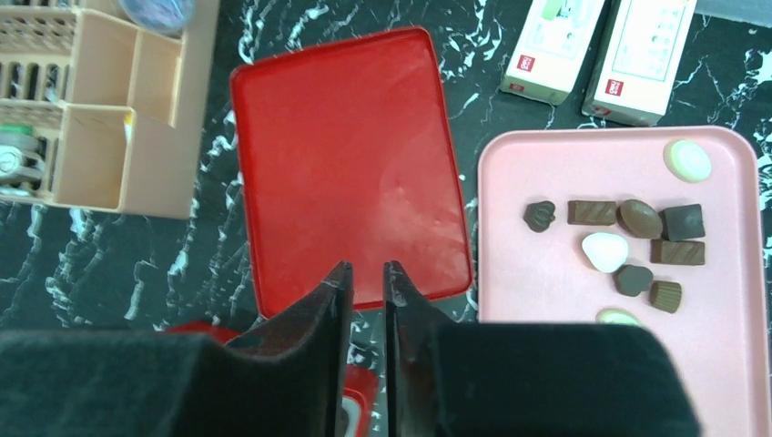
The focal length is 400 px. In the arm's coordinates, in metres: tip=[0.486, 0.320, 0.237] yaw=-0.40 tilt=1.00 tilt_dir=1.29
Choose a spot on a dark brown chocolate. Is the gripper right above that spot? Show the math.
Dark brown chocolate: at (591, 213)
Spot straight below the gripper: (417, 268)
Gap right in the picture ≈ 0.146 m
Gap up in the picture ≈ 0.044 m
Picture right, in the arm's axes = (cos(yaw), sin(yaw)) = (cos(-0.40), sin(-0.40)) = (0.921, -0.389)
Picture up, in the arm's axes = (-sin(yaw), cos(yaw)) = (0.389, 0.921)
Move = gap right · picture right + gap up · picture up = 0.146 · (0.921, -0.389) + 0.044 · (0.389, 0.921) = (0.152, -0.016) m
Target = tip + move = (0.486, 0.320) + (0.152, -0.016) = (0.638, 0.304) m
Distance to move = √(0.152² + (-0.016)²) = 0.153 m
Lined up (within 0.02 m)? 0.153 ≥ 0.02, so no
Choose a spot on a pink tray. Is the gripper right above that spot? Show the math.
Pink tray: at (558, 166)
Spot straight below the gripper: (417, 268)
Gap right in the picture ≈ 0.125 m
Gap up in the picture ≈ 0.089 m
Picture right, in the arm's axes = (cos(yaw), sin(yaw)) = (cos(-0.40), sin(-0.40)) = (0.921, -0.389)
Picture up, in the arm's axes = (-sin(yaw), cos(yaw)) = (0.389, 0.921)
Move = gap right · picture right + gap up · picture up = 0.125 · (0.921, -0.389) + 0.089 · (0.389, 0.921) = (0.150, 0.033) m
Target = tip + move = (0.486, 0.320) + (0.150, 0.033) = (0.636, 0.353) m
Distance to move = √(0.150² + 0.033²) = 0.154 m
Lined up (within 0.02 m)? 0.154 ≥ 0.02, so no
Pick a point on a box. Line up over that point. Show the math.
Box: at (645, 36)
Spot straight below the gripper: (417, 268)
Gap right in the picture ≈ 0.188 m
Gap up in the picture ≈ 0.183 m
Picture right, in the arm's axes = (cos(yaw), sin(yaw)) = (cos(-0.40), sin(-0.40)) = (0.921, -0.389)
Picture up, in the arm's axes = (-sin(yaw), cos(yaw)) = (0.389, 0.921)
Move = gap right · picture right + gap up · picture up = 0.188 · (0.921, -0.389) + 0.183 · (0.389, 0.921) = (0.244, 0.095) m
Target = tip + move = (0.486, 0.320) + (0.244, 0.095) = (0.730, 0.415) m
Distance to move = √(0.244² + 0.095²) = 0.262 m
Lined up already (within 0.02 m)? 0.262 ≥ 0.02, so no
